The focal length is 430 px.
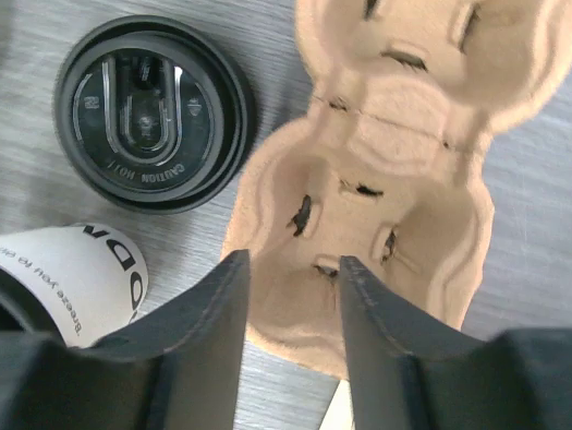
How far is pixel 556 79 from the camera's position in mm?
155

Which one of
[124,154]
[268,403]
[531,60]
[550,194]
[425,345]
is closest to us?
[425,345]

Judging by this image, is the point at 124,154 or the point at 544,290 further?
the point at 544,290

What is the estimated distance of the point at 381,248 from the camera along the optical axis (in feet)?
0.666

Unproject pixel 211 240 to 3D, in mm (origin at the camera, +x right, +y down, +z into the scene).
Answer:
(-41, 14, 237)

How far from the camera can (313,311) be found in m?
0.194

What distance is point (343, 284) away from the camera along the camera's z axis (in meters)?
0.126

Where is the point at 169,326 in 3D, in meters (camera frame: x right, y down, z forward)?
(-0.023, 0.022, 0.085)

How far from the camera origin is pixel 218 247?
9.34 inches

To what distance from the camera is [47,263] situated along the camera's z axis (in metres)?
0.157

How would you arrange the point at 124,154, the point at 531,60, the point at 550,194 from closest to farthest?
the point at 531,60
the point at 124,154
the point at 550,194

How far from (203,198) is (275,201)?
0.046 meters

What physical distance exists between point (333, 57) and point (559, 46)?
0.083m

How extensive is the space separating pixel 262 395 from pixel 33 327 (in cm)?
15.5

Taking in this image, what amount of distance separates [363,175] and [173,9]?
130 mm

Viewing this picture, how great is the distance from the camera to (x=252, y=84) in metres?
0.220

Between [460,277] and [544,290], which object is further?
[544,290]

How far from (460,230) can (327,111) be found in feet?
0.235

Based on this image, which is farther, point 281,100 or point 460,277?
point 281,100

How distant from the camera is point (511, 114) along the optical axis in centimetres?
15.7

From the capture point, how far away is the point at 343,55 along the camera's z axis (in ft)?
0.543

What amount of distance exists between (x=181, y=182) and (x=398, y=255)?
0.104 m

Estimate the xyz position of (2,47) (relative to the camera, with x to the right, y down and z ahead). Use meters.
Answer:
(-0.148, -0.087, 0.225)
